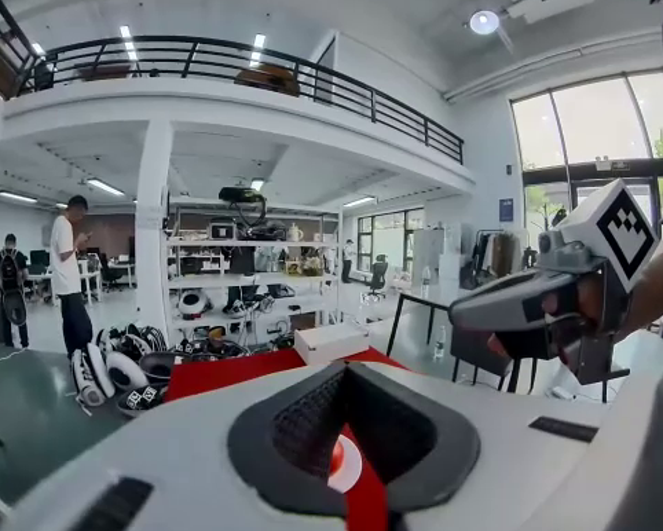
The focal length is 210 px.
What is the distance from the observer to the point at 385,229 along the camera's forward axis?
19.815ft

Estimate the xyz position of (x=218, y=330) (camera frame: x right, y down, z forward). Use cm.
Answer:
(-148.3, 85.5, 249.2)

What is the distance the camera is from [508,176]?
3.17 m

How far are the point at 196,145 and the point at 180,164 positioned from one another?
0.85 m

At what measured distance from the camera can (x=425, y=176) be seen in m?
3.17

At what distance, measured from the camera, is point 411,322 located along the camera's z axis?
3065 mm

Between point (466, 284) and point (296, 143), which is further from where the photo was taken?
point (466, 284)

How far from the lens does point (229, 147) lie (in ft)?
9.17

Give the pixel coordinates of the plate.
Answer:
(352,469)

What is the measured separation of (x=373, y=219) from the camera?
20.172 feet

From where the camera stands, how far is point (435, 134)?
3.42 meters

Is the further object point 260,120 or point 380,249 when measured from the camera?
point 380,249

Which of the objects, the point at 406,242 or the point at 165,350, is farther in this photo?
the point at 406,242

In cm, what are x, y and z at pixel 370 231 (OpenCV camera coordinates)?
(118.4, -102.6, 615.6)

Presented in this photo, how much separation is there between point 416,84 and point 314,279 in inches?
177.01

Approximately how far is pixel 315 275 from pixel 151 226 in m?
1.81

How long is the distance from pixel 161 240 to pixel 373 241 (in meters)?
5.32

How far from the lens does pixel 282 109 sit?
194.3 centimetres
